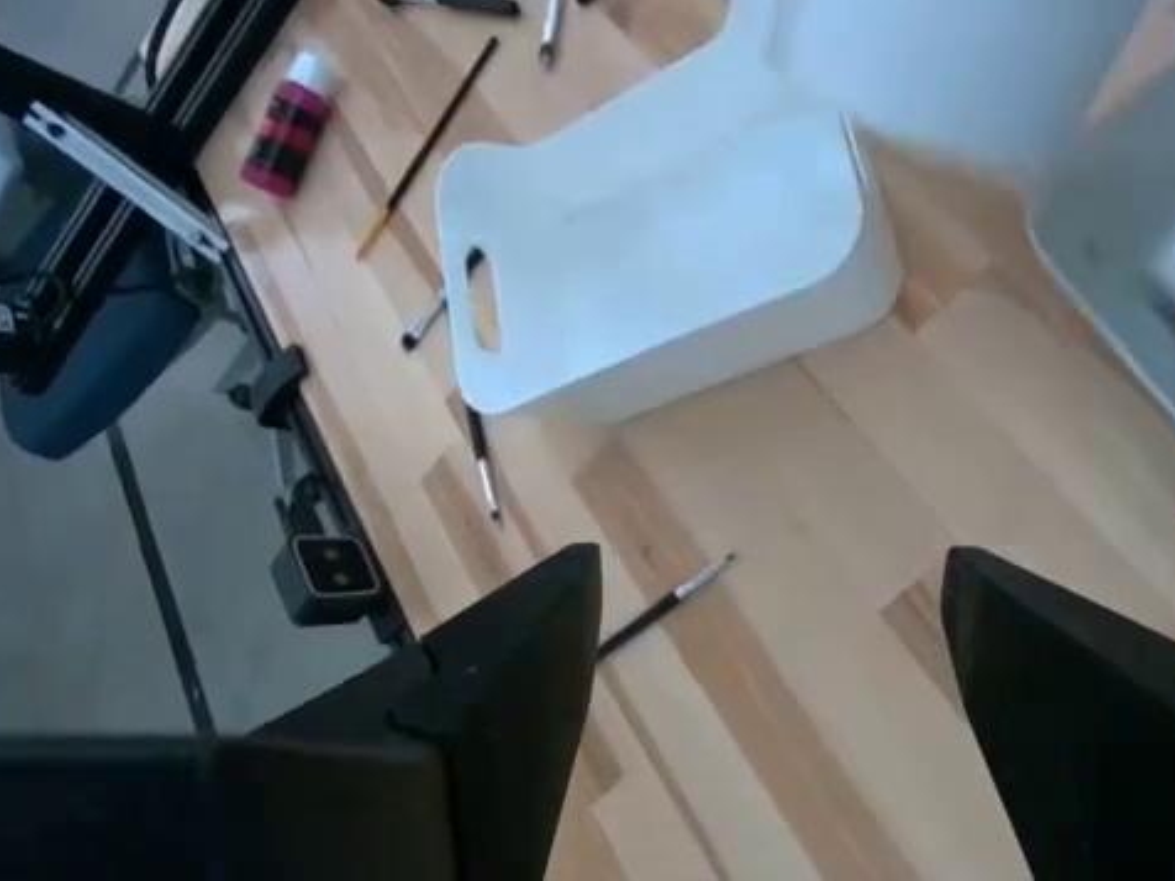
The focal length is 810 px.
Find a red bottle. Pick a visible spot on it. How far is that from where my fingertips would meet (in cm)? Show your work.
Where the fingertips would meet: at (777, 578), depth ≈ 10.9 cm
Red bottle: at (285, 144), depth ≈ 56.0 cm
Ahead = object depth - fingertip depth = 56.0 - 10.9 = 45.1 cm
Right of the fingertips ≈ -30.2 cm
Down from the fingertips ≈ -22.7 cm
Straight-line distance = √(ahead² + right² + down²) = √(45.1² + (-30.2)² + (-22.7)²) = 58.8 cm
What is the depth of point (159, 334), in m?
1.34
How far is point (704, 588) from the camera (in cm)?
37.8
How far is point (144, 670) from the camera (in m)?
2.11
